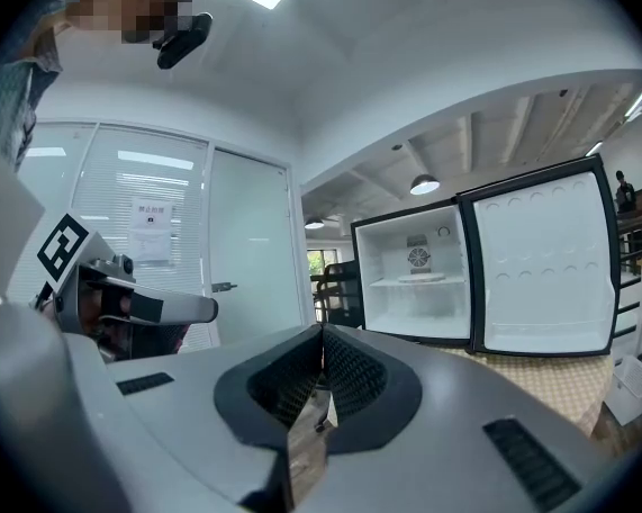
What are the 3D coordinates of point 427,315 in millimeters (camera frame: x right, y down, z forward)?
(449, 257, 635)

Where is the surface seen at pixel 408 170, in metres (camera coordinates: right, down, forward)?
(2.242, -2.177, 3.724)

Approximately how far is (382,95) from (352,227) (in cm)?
167.4

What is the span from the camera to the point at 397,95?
113.2 centimetres

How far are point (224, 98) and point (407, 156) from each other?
3741 mm

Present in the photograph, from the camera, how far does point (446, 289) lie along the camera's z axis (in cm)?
60.9

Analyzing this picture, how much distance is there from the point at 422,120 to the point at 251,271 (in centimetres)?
201.9

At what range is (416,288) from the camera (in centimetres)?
70.0

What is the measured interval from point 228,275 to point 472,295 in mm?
1575

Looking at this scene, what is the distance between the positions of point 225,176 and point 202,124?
635 mm

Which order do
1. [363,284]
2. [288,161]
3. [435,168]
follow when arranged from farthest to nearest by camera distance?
[435,168] → [288,161] → [363,284]

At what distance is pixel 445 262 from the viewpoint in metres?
0.608

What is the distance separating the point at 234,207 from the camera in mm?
1467

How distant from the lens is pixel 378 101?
1279mm

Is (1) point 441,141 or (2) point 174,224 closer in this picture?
(2) point 174,224

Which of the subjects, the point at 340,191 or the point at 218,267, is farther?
the point at 340,191

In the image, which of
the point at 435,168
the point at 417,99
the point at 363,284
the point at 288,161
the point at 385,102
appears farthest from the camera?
the point at 435,168

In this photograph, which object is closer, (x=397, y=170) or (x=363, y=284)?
(x=363, y=284)

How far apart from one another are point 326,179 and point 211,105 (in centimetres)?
161.1

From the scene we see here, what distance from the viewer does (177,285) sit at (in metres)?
1.049

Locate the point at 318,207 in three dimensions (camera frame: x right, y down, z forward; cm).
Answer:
(-6.6, -136.5, 461.3)

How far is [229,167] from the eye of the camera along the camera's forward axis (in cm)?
144.7

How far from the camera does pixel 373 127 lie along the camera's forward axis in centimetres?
134.2
